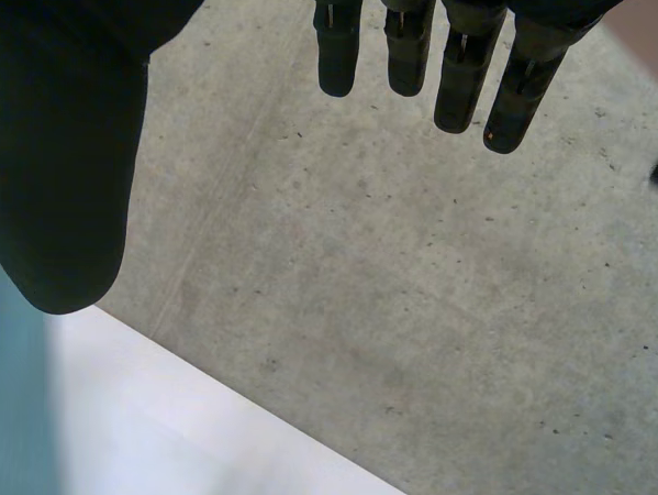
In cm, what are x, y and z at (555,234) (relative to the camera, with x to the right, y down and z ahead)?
(33.7, -1.9, 64.9)

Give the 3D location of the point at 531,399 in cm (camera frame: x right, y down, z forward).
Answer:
(31.0, 23.4, 66.5)

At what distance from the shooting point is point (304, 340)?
71.0 centimetres

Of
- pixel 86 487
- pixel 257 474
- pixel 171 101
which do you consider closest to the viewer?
pixel 86 487

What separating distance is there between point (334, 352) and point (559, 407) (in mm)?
353

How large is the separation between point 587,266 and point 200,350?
627 mm

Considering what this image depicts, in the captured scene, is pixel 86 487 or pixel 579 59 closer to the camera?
pixel 86 487

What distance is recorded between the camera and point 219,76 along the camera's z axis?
70.6cm

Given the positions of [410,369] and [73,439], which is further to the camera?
[410,369]

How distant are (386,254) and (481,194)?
171 mm

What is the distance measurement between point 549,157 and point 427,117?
18.9 centimetres

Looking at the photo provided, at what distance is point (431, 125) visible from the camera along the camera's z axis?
2.181ft

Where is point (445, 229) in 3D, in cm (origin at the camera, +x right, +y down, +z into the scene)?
(17.9, -2.8, 67.1)

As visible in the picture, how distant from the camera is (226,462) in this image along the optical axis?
0.56 meters

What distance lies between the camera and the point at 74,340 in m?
0.63

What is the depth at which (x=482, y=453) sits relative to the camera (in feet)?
2.23

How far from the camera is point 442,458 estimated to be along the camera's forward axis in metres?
0.69

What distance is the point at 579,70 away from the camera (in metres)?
0.63

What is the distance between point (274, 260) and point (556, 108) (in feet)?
1.59

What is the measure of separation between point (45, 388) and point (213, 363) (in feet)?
0.86

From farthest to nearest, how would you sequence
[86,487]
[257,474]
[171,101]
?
1. [171,101]
2. [257,474]
3. [86,487]

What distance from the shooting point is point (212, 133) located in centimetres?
71.3
